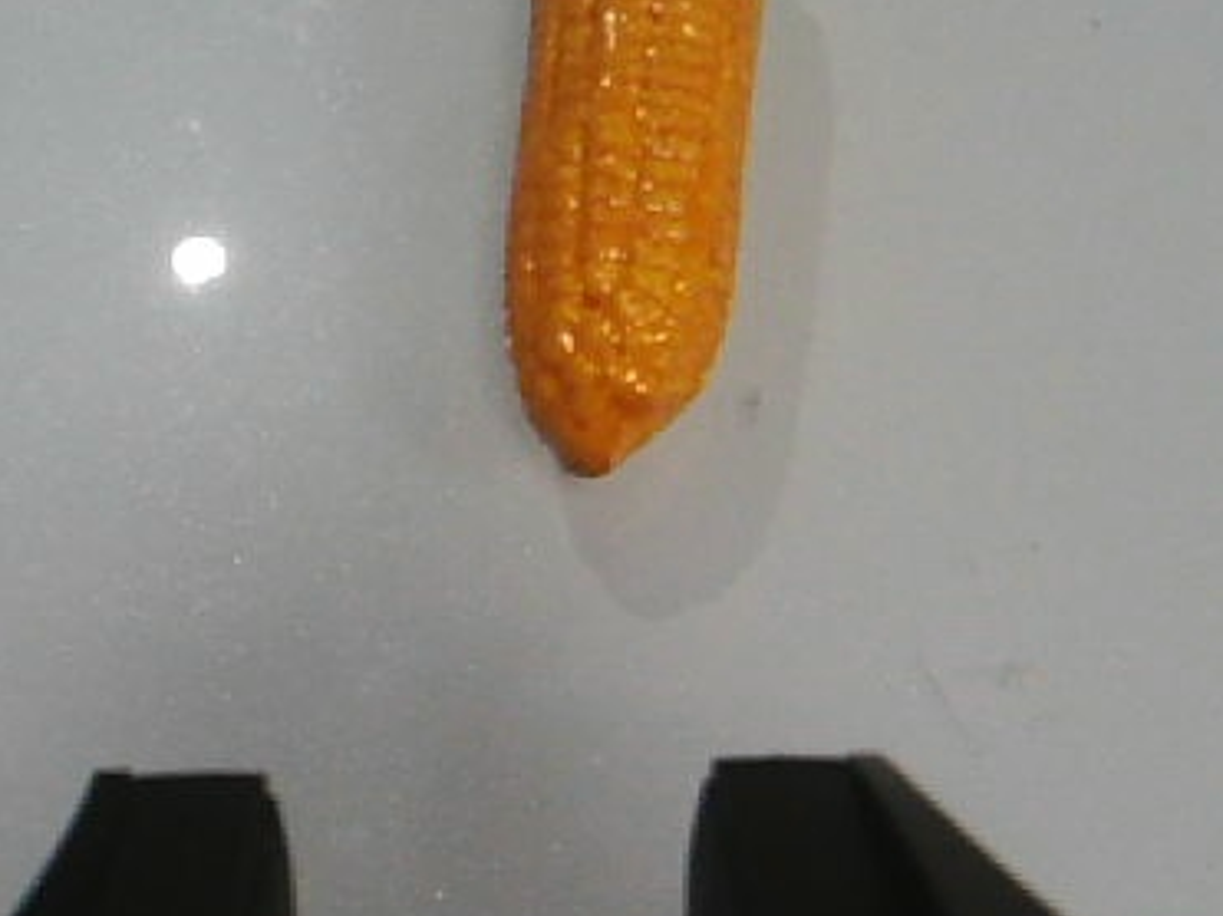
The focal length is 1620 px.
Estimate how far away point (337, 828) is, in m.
0.261
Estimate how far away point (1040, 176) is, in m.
0.303
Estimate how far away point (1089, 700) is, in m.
0.262
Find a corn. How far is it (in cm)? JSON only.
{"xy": [637, 103], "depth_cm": 26.7}
